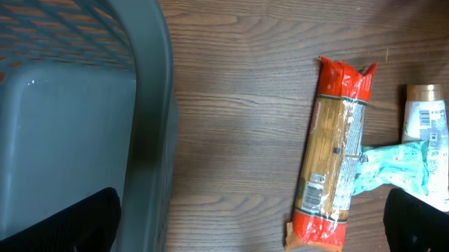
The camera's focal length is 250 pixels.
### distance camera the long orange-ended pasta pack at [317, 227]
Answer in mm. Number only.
376

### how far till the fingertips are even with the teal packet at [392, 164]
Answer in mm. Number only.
244

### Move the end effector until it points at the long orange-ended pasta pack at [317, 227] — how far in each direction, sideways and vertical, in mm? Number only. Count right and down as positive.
[+104, +247]

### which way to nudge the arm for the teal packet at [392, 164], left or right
right

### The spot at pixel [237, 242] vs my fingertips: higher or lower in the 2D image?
lower

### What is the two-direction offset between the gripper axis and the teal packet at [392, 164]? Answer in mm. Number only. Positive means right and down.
[+224, +169]

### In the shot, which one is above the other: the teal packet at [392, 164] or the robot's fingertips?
the teal packet at [392, 164]

